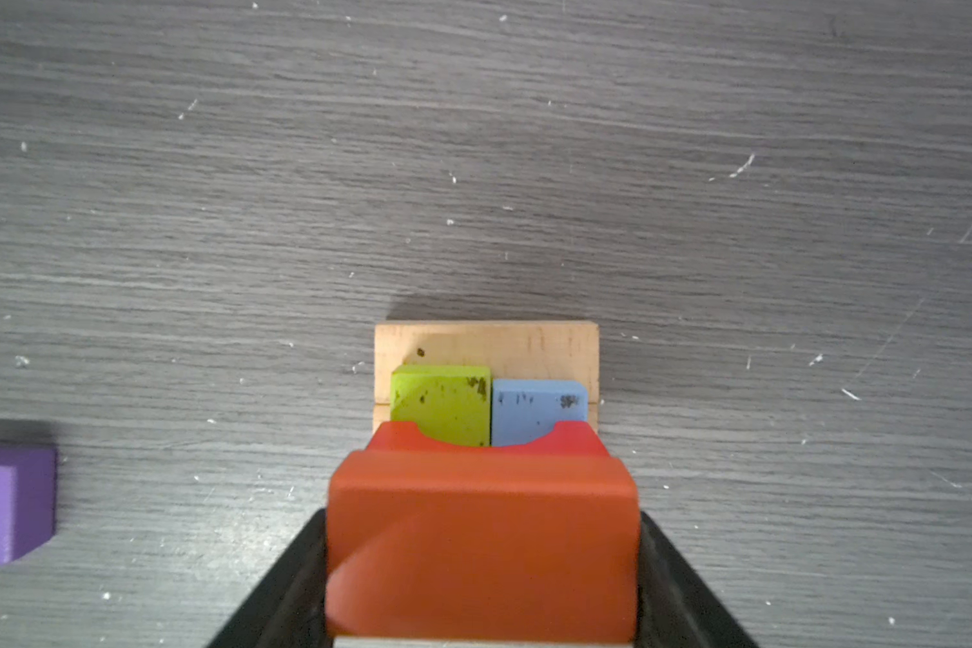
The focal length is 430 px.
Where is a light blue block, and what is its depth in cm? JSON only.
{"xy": [534, 404], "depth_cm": 12.6}
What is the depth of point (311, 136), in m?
0.155
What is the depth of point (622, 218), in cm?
15.7
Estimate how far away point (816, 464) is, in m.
0.159
